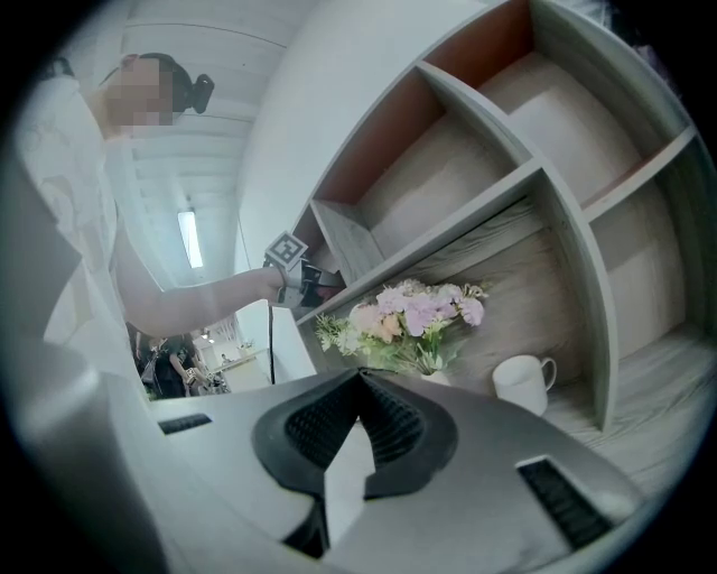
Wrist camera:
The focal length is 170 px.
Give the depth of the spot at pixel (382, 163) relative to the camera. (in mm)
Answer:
313
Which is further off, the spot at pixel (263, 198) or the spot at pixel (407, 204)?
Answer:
spot at pixel (263, 198)
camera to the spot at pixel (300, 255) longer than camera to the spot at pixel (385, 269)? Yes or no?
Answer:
yes
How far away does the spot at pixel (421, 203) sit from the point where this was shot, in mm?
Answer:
305
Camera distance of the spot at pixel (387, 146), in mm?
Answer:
272
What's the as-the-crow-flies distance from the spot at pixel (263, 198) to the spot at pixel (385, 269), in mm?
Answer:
1085
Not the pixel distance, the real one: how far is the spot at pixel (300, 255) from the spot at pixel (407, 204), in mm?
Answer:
244
